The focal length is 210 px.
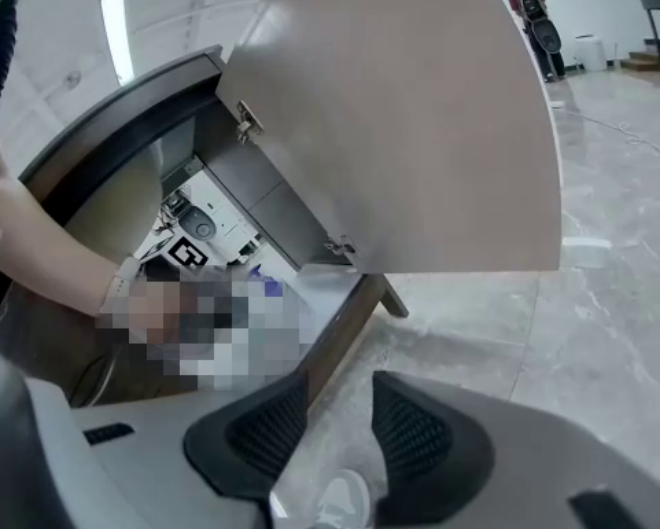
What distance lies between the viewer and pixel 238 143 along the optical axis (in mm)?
405

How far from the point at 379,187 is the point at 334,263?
12.83 inches

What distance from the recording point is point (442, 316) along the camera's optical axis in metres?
0.491

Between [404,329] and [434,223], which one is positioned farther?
[404,329]

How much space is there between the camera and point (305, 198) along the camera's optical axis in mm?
372

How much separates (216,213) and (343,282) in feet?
8.968

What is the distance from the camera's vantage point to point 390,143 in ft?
0.697

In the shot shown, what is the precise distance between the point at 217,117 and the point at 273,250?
1.878 metres

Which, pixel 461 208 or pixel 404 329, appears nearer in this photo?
pixel 461 208

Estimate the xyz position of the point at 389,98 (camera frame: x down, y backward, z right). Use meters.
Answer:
(-0.169, -0.174, 0.058)

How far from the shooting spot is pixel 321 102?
214 millimetres

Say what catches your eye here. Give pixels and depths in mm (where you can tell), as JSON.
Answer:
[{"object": "open cabinet door", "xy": [402, 105], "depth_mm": 172}, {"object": "white shoe", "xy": [340, 503]}]

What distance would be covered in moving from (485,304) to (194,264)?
0.609m

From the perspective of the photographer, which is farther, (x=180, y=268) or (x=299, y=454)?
(x=299, y=454)

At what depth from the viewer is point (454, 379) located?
362 millimetres

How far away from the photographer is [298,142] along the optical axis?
28.1 cm

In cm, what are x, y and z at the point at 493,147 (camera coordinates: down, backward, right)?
(-11.3, -15.0, 15.3)

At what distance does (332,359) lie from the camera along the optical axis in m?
0.416
